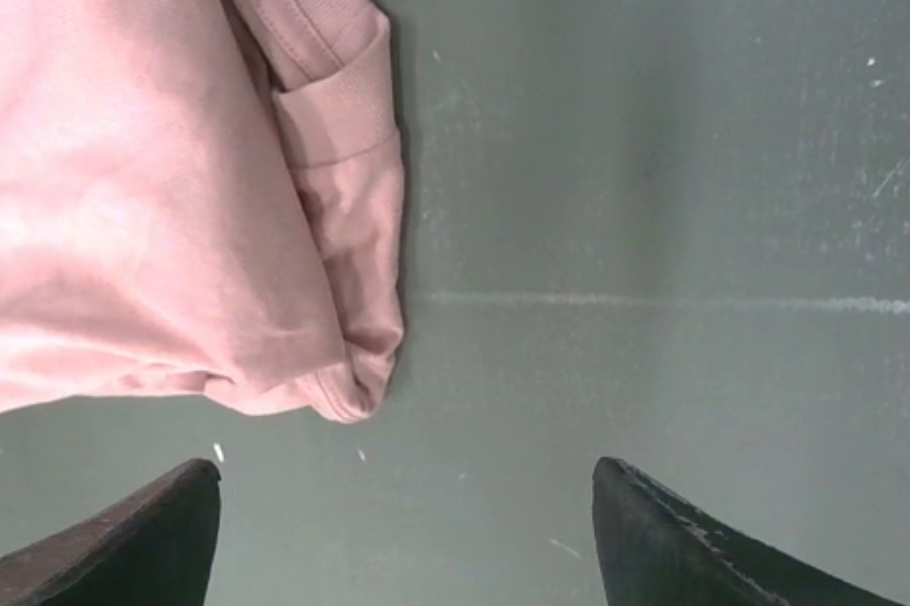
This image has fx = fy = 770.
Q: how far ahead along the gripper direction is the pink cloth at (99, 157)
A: 0.098 m.
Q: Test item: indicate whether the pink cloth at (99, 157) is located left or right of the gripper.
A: Left.
